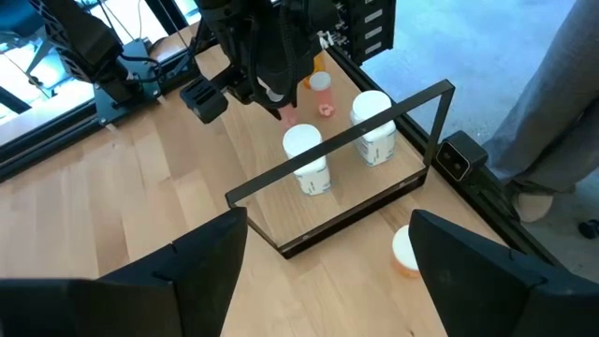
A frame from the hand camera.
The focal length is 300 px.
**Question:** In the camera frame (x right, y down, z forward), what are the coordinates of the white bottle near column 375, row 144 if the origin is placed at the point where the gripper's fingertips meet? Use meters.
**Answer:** (0.070, -0.048, 0.219)

